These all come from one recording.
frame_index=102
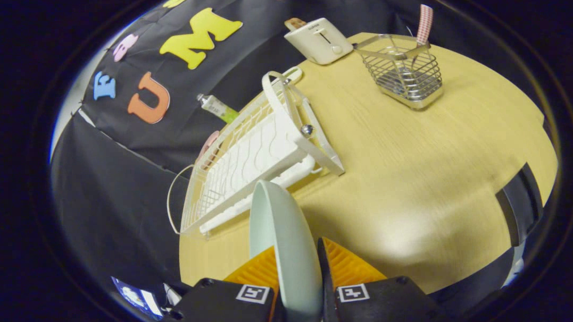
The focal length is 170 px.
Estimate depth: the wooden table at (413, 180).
Looks like 5.3 in.
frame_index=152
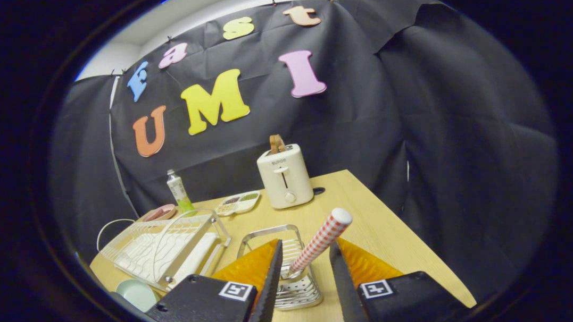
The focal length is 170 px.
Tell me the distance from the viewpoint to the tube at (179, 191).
21.4 in, roughly.
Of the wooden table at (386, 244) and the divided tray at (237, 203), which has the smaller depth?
The wooden table is the nearer one.
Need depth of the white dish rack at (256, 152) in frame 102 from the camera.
I'd estimate 14.7 in.
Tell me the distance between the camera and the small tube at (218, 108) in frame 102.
Approximately 21.6 in.
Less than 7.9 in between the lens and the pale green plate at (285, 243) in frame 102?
yep
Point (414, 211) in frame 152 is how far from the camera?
It's about 25.2 in away.
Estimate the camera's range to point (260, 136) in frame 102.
Its depth is about 16.0 in.
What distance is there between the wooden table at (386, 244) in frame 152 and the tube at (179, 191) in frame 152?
roughly 25.8 in
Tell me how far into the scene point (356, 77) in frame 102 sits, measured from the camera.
It's roughly 12.0 in from the lens.
